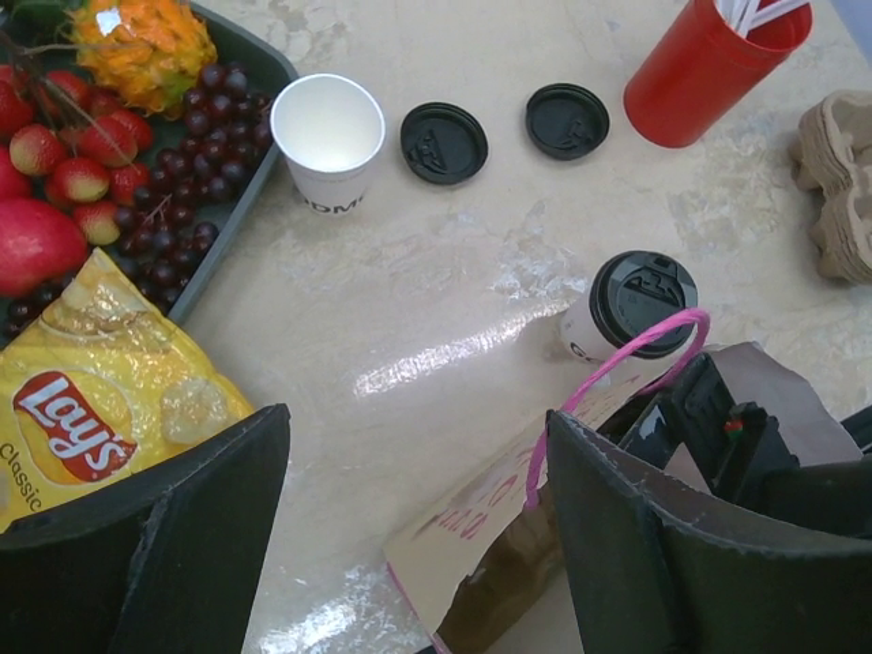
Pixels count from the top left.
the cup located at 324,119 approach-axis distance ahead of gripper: 330 mm
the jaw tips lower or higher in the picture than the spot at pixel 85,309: lower
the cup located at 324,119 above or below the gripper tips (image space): above
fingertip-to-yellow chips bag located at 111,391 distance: 313 mm
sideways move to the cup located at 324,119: 86 mm left
